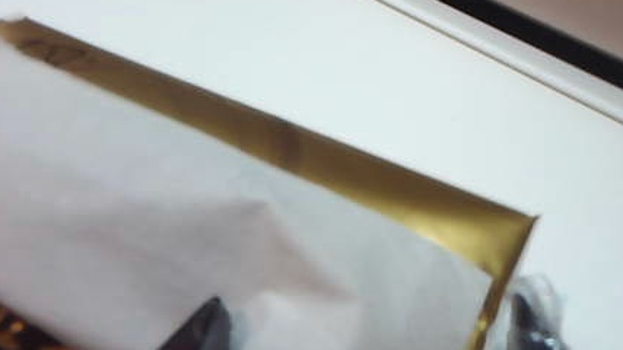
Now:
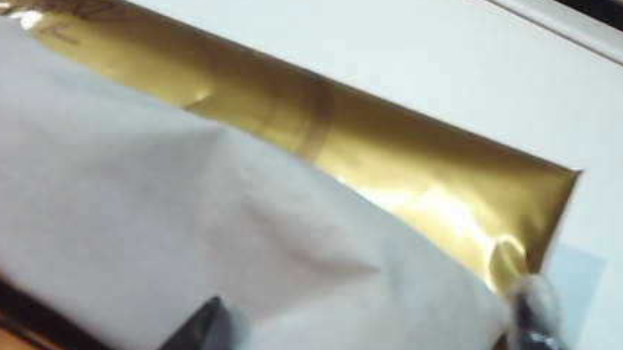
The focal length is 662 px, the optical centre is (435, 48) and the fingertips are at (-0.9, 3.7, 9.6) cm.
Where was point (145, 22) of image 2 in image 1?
[115, 70]
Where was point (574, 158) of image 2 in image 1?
[533, 198]
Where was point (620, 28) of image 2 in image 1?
[575, 63]
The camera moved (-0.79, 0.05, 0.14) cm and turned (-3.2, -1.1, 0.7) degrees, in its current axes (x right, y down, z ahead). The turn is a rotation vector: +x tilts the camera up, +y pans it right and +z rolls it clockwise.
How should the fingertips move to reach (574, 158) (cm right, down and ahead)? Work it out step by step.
Same point in image 1: (533, 198)
Lens distortion: small
Without the rotation = (533, 198) rotated by (3.2, 1.1, -0.7) degrees = (546, 159)
Shift in x = 546 − 574 = -28 px
Pixels from centre = 546 − 435 = 111 px
Depth = (focal length × move right − pixels from centre × move ahead) / shift = (662 × (-0.79) − 111 × 0.14) / (-28) = (-522.98 − 15.54) / (-28) = -538.52 / (-28) = 19.2 cm
Right of the camera = (x − centre x) × depth / focal length = (574 − 435) × 19.2 / 662 = 4.0 cm
Down from the camera = (y − centre y) × depth / focal length = (158 − 48) × 19.2 / 662 = 3.2 cm
Offset = (right, down, depth) − fingertips = (4.0, 3.2, 19.2) − (-0.9, 3.7, 9.6) = (4.9, -0.5, 9.6) cm
Between the fingers? no
